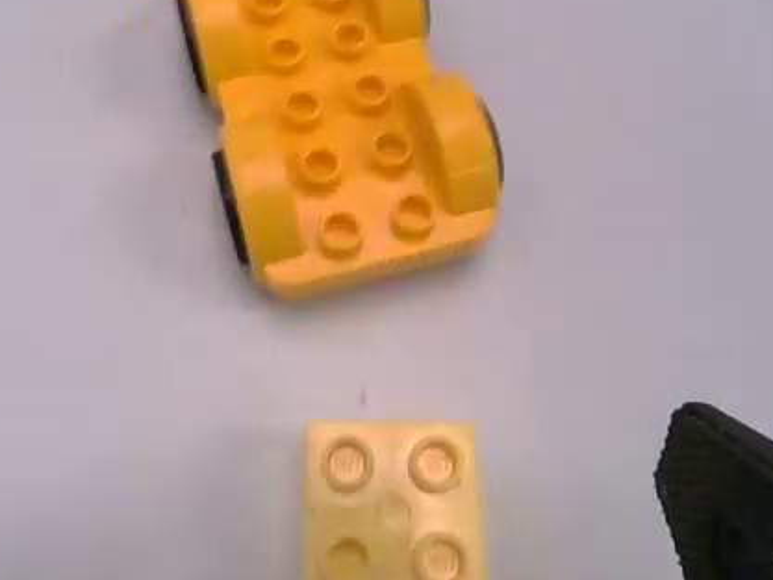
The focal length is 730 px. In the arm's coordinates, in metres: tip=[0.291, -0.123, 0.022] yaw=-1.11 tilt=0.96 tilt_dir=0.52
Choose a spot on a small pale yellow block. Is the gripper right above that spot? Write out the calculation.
Small pale yellow block: pixel (395, 523)
Where the gripper would land: (335, 486)
Error right in the image ≈ 0.010 m
Error up in the image ≈ -0.006 m
Image right, in the arm's axes = (cos(yaw), sin(yaw)) = (cos(-1.11), sin(-1.11)) = (0.445, -0.896)
Image up, in the arm's axes = (-sin(yaw), cos(yaw)) = (0.896, 0.445)
Move = error right × image right + error up × image up = 0.010 × (0.445, -0.896) + (-0.006) × (0.896, 0.445) = (-0.001, -0.012) m
Target = tip + move = (0.291, -0.123) + (-0.001, -0.012) = (0.290, -0.135) m
Distance to move = √((-0.001)² + (-0.012)²) = 0.012 m
Lined up (within 0.02 m)? 0.012 < 0.02, so yes
